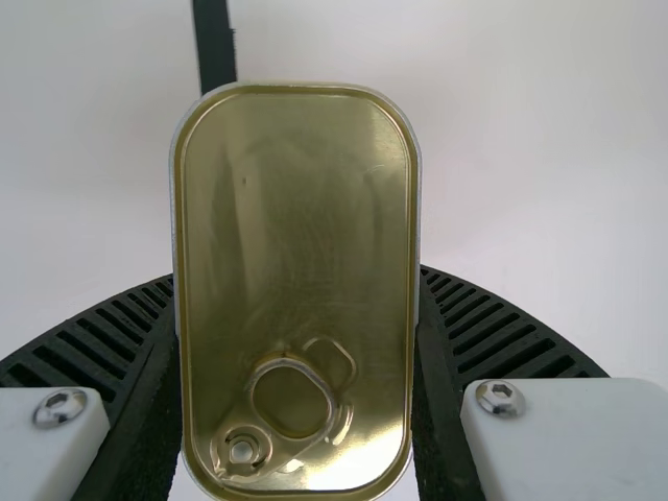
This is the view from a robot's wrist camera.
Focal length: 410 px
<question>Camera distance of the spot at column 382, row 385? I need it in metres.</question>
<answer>0.090 metres</answer>
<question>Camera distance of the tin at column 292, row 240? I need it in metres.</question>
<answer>0.088 metres</answer>
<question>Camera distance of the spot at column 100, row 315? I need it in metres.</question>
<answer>0.091 metres</answer>
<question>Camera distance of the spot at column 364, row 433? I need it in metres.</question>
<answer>0.090 metres</answer>
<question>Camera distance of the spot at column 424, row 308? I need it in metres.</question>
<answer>0.096 metres</answer>
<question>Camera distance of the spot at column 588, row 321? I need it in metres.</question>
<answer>0.227 metres</answer>
